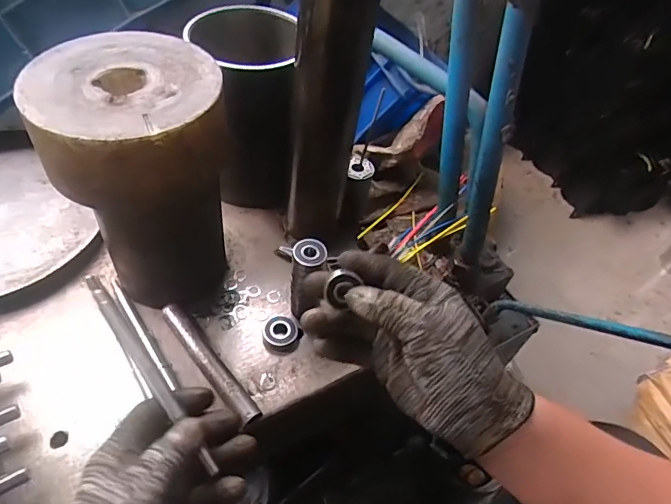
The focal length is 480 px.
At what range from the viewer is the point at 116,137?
314mm

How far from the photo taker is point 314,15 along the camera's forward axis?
14.58 inches

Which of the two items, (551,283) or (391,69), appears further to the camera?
(551,283)

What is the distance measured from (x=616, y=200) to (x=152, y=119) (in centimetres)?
131.3

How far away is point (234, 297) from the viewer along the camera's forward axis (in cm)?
49.9

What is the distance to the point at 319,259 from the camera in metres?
0.431

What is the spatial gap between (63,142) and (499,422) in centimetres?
33.9

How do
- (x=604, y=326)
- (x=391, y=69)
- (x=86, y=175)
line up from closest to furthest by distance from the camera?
(x=86, y=175) < (x=604, y=326) < (x=391, y=69)

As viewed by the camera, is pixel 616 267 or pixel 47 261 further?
pixel 616 267

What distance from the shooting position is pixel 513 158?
1.475 m

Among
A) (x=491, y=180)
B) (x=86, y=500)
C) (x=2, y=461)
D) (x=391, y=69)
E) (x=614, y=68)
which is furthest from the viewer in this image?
(x=614, y=68)

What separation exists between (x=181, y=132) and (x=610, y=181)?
124.0 cm

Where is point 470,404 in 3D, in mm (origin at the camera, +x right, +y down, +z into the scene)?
(87, 99, 318)

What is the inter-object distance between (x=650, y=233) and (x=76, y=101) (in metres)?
1.420

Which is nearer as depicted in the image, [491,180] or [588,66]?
[491,180]

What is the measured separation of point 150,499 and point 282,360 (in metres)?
0.205

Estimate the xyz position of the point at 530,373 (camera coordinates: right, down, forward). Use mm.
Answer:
(446, 280, 1132)

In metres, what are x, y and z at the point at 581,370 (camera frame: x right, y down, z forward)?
(0.527, 0.255, 1.066)

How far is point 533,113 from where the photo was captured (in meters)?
1.416

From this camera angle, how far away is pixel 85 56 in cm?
36.8

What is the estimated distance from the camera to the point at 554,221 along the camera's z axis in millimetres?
1310

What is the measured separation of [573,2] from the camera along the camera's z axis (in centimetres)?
133.6

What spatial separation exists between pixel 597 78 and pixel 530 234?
1.346 ft
